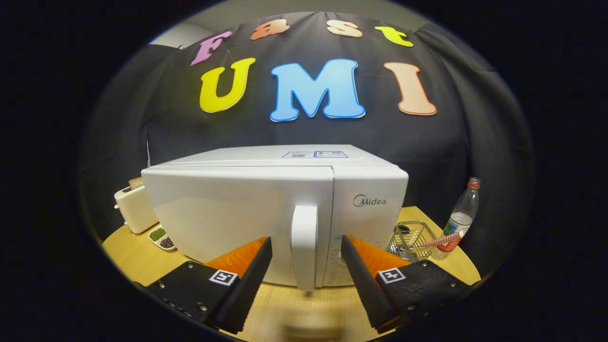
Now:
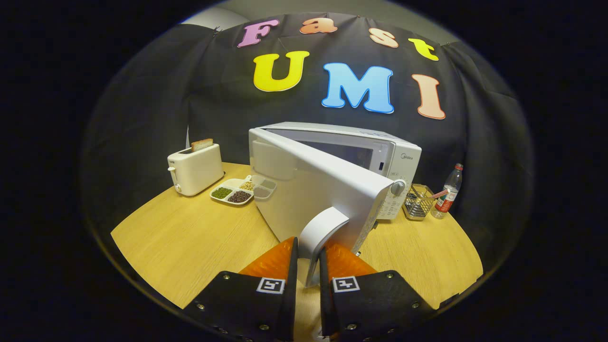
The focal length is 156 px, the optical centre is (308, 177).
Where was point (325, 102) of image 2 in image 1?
[274, 116]
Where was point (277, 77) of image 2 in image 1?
[221, 94]
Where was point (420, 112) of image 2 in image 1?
[402, 109]
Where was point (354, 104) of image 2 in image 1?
[310, 112]
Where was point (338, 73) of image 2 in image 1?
[288, 76]
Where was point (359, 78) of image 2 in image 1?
[314, 77]
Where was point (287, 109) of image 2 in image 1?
[233, 130]
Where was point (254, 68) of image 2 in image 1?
[201, 86]
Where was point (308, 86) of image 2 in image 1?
[256, 99]
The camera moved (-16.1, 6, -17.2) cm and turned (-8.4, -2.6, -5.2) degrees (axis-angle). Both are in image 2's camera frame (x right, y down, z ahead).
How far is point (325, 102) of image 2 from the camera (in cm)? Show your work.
In image 1: (274, 116)
Lens distortion: too large to triangulate
Depth by eye ≈ 68.1 cm
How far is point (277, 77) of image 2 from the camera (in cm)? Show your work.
In image 1: (221, 94)
Lens distortion: too large to triangulate
Depth by eye ≈ 64.8 cm
